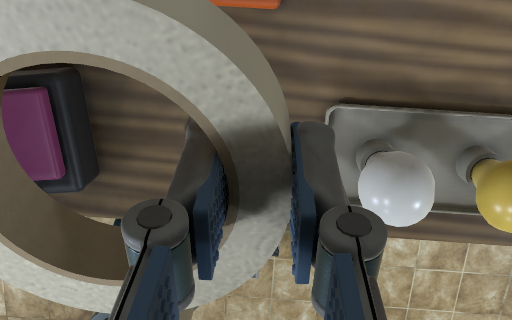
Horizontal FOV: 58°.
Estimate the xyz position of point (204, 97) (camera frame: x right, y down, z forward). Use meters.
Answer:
(-0.013, -0.015, 0.113)

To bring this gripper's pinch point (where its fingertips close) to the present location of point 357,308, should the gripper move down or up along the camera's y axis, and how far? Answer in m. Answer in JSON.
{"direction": "down", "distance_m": 0.021}

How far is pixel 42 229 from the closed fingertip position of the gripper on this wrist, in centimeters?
7.8

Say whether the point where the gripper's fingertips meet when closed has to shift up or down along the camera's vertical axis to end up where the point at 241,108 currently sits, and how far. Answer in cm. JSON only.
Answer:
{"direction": "up", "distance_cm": 1.9}

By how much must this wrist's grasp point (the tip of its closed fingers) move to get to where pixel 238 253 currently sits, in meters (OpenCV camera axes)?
(-0.006, 0.023, 0.006)

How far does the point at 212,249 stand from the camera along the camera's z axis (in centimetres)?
11.6

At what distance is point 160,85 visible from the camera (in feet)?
0.365

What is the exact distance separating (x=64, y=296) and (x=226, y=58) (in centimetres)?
10.5

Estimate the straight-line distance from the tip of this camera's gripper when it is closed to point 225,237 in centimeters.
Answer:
2.0

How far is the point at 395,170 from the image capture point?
34.2cm

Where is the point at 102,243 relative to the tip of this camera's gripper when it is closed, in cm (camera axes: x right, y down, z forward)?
(-5.6, 2.4, 2.8)

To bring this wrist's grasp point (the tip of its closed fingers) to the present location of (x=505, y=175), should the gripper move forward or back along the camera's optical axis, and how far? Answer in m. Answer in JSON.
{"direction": "forward", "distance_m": 0.215}

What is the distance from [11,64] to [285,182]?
2.92 inches

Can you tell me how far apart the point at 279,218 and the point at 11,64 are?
8.0 cm

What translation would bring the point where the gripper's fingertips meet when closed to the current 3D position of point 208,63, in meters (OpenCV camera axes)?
(-0.012, -0.028, -0.029)

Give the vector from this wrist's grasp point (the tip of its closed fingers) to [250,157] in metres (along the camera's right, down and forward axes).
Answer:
(-0.002, -0.007, -0.014)

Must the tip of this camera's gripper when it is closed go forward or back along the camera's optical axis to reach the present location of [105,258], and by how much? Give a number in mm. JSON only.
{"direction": "forward", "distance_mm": 23}

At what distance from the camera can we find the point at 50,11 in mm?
102

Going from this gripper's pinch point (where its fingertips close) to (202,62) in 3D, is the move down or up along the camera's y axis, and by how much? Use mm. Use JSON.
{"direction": "up", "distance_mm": 29}

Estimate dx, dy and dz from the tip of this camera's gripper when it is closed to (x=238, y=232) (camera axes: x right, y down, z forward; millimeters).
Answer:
(-6, 16, 1)
